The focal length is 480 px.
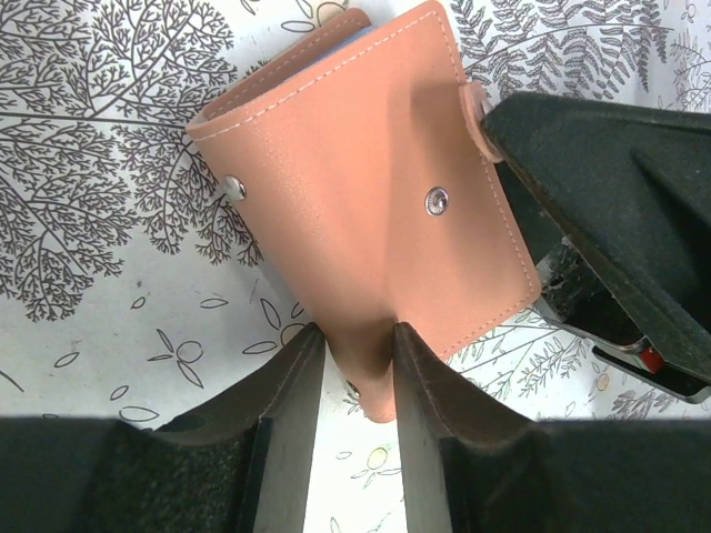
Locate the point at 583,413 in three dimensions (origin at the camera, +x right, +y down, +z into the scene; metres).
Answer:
(0.113, 0.073, 0.231)

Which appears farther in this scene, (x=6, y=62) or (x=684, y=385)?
(x=684, y=385)

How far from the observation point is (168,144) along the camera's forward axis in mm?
125

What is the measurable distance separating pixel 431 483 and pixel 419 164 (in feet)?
0.310

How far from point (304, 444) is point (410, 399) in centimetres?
2.7

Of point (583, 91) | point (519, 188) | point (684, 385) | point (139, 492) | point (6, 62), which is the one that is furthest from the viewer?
point (583, 91)

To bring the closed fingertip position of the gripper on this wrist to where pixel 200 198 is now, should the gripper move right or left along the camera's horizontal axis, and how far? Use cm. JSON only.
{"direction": "left", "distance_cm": 4.3}

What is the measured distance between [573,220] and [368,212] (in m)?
0.053

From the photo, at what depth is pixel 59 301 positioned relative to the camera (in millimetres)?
117

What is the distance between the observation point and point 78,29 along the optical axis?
112 mm

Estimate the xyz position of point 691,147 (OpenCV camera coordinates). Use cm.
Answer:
(8.1, -2.9, 11.3)

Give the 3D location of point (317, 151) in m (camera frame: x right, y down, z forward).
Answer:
(-0.010, -0.029, 0.121)

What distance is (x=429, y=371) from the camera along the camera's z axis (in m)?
0.100

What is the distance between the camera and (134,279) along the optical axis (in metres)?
0.125

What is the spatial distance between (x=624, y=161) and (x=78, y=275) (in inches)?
5.35

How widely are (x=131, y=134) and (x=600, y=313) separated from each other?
15.7cm

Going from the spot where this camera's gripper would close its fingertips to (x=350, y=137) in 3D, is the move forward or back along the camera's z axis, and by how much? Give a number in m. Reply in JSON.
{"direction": "back", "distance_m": 0.024}

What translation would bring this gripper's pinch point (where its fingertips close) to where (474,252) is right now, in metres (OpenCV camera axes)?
(0.038, -0.025, 0.005)

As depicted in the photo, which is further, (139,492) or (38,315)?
(38,315)

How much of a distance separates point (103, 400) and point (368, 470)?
0.092m

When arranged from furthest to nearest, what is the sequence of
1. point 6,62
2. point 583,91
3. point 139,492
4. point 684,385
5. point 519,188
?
point 583,91
point 519,188
point 684,385
point 6,62
point 139,492

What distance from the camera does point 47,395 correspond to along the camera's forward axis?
11.9 cm

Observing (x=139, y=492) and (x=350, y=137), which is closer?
(x=139, y=492)

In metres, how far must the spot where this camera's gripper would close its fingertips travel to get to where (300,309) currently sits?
0.019

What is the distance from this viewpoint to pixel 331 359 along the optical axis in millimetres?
157

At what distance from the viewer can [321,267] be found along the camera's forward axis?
13.1cm

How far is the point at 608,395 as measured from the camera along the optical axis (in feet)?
0.784
